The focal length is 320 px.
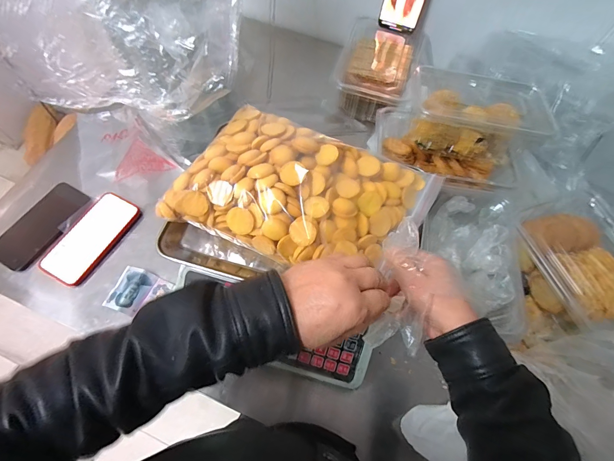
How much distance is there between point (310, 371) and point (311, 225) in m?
0.22

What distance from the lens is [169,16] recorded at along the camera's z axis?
365 millimetres

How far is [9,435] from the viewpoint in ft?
0.61

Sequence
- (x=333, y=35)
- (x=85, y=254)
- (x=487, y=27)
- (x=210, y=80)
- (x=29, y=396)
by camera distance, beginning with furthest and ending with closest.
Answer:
(x=333, y=35) → (x=487, y=27) → (x=85, y=254) → (x=210, y=80) → (x=29, y=396)

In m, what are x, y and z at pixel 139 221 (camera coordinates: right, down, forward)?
(-0.300, -0.015, 0.571)

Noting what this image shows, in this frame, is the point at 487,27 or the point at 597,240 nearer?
the point at 597,240

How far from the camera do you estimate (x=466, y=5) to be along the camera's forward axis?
0.64 m

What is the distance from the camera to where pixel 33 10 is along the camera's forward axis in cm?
37.8

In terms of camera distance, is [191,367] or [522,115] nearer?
[191,367]

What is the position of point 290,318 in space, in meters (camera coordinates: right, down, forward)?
(-0.012, 0.063, 0.229)

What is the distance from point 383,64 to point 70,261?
2.375ft

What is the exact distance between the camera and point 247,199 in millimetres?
347

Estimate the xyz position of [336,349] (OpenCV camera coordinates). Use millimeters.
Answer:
(39, 158, 424)

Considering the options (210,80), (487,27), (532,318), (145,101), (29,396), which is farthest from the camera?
(487,27)

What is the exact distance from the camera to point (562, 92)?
0.51 m

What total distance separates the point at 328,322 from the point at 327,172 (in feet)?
0.64

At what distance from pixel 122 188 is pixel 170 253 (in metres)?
0.26

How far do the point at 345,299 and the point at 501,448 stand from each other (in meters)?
0.17

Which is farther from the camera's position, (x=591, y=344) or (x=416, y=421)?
(x=416, y=421)

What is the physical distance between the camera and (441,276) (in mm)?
313

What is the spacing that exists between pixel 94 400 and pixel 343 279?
0.596ft

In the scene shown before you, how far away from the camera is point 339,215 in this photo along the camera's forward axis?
364 millimetres

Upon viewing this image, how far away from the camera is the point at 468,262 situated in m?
0.48
